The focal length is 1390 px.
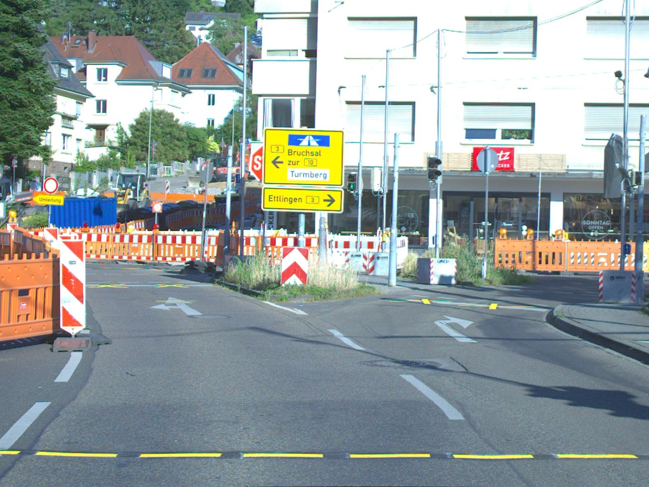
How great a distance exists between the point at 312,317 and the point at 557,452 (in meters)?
12.4

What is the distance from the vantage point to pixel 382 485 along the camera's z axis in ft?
26.8

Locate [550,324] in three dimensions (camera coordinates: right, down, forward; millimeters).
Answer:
(3532, 1249, 21644)

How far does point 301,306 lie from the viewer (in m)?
24.8

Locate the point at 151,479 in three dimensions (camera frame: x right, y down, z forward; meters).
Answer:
(-1.03, 1.39, 8.25)

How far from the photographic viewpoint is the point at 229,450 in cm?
942

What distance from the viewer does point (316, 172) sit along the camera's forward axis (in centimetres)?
2914

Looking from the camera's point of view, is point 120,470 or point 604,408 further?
point 604,408

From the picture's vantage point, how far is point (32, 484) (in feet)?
26.6

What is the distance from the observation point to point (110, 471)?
850 cm

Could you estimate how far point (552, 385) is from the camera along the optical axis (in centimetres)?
1316

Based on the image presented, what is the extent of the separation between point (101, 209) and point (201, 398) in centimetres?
4704

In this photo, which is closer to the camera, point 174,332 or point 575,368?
point 575,368

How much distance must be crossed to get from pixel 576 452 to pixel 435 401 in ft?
8.85

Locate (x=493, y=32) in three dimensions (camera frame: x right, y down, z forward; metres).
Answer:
(5.93, -7.37, 48.82)

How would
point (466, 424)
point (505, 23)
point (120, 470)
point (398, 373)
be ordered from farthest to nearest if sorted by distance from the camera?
point (505, 23)
point (398, 373)
point (466, 424)
point (120, 470)

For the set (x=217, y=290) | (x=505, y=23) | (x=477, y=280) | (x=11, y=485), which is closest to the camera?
(x=11, y=485)

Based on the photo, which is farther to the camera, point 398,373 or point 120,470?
point 398,373

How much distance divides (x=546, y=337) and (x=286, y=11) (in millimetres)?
33157

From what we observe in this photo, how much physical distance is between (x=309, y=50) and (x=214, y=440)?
41.9 m

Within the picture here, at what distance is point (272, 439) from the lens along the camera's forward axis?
976 centimetres

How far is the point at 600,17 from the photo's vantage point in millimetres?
48085

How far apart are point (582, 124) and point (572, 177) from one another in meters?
2.36
